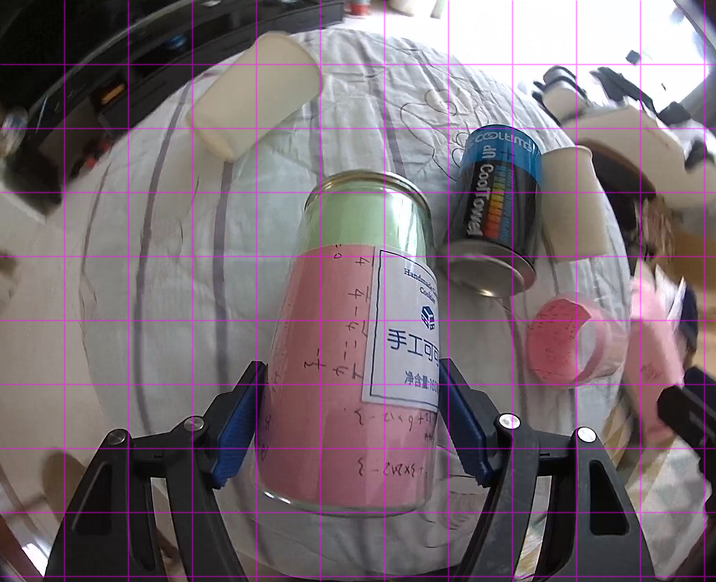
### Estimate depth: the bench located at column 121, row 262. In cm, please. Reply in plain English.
Roughly 15.8 cm.

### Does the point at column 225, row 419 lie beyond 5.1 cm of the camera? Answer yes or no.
yes

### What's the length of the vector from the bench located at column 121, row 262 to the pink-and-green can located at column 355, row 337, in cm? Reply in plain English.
Straight line: 18.9 cm.

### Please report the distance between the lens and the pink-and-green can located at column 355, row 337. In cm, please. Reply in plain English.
The depth is 9.0 cm.

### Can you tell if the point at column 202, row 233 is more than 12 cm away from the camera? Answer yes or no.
yes

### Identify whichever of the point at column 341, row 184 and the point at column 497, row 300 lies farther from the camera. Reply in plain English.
the point at column 497, row 300

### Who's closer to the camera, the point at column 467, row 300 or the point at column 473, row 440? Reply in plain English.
That's the point at column 473, row 440.

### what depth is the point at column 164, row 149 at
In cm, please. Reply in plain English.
About 18.3 cm.

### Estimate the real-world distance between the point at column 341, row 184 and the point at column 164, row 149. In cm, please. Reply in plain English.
They're about 18.0 cm apart.

